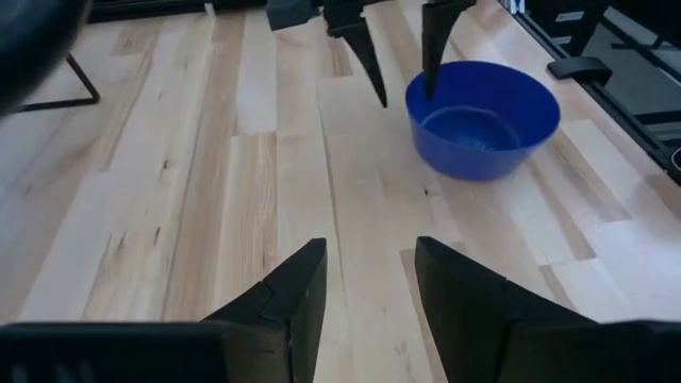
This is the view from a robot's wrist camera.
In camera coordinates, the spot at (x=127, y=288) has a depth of 24.3 cm.
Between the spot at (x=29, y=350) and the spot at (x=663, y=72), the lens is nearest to the spot at (x=29, y=350).
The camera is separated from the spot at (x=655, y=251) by 24.4 cm.
